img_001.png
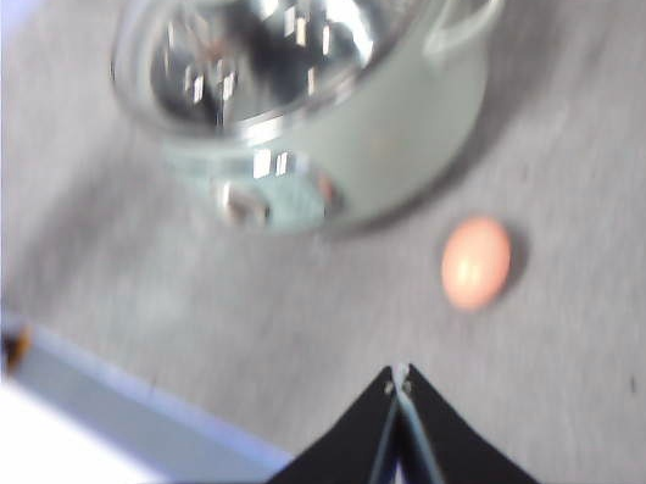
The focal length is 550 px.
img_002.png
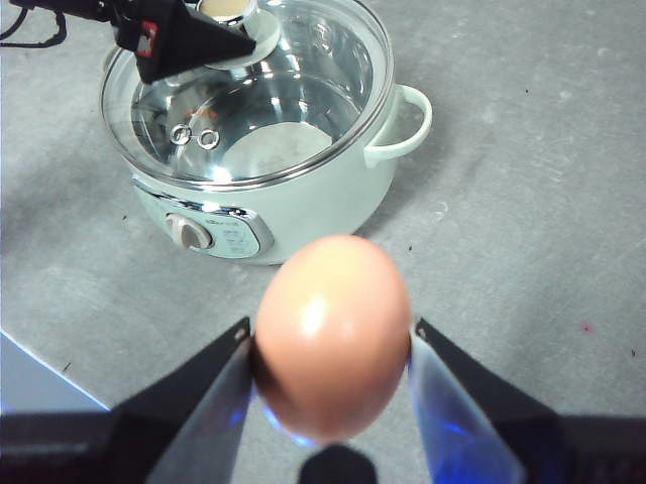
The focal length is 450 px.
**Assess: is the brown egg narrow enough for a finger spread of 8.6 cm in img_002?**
Yes.

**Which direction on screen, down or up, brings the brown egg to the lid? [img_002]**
Up.

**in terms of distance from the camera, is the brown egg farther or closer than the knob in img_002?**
Closer.

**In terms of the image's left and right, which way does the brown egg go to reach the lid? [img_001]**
Left.

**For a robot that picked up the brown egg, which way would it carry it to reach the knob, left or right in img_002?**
Left.

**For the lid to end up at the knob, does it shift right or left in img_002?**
Left.

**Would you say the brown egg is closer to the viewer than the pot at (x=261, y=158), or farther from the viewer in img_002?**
Closer.

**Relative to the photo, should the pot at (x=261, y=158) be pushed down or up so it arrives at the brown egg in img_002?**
Down.

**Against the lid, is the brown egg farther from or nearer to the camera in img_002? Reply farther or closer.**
Closer.

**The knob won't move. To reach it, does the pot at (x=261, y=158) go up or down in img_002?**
Down.

